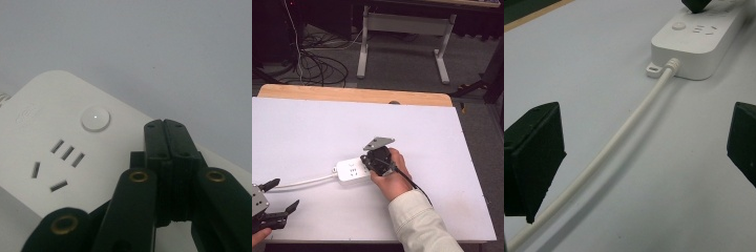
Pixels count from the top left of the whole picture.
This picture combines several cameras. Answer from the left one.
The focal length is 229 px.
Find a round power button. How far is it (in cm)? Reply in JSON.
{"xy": [94, 119], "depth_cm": 11.5}
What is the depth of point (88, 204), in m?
0.10
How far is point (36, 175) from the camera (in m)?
0.10
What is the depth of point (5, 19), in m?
0.20
